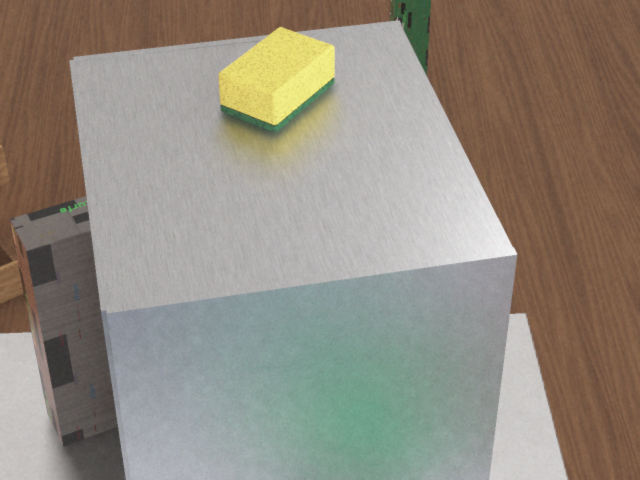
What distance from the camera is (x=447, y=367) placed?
986 mm

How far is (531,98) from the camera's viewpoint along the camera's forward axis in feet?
11.366

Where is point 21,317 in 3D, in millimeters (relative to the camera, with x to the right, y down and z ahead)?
(-639, 166, 2828)

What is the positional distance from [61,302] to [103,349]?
0.291 feet

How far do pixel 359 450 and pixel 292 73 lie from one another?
299mm

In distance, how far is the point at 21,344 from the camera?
1.557 metres

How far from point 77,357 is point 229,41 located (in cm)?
40.7

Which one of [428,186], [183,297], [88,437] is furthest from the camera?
[88,437]

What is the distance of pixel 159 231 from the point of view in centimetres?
94.8

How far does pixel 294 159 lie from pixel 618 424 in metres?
1.743

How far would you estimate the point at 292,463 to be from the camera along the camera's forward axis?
101.9 centimetres

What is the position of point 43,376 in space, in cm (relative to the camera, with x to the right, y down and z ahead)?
(-29.5, 14.6, 140.9)

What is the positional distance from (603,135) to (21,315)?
1507mm

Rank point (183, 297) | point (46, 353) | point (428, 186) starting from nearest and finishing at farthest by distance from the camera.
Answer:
point (183, 297) < point (428, 186) < point (46, 353)

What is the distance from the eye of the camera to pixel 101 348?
1376 millimetres

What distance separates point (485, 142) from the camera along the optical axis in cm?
331.4

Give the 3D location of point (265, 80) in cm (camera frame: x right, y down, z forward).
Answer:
(-4.2, -12.4, 103.0)

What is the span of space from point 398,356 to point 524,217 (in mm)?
2164

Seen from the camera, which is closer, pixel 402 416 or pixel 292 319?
pixel 292 319

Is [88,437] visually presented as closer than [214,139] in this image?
No

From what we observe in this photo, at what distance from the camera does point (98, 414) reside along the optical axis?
143.1 cm

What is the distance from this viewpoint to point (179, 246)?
935 millimetres

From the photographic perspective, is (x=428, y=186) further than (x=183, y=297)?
Yes
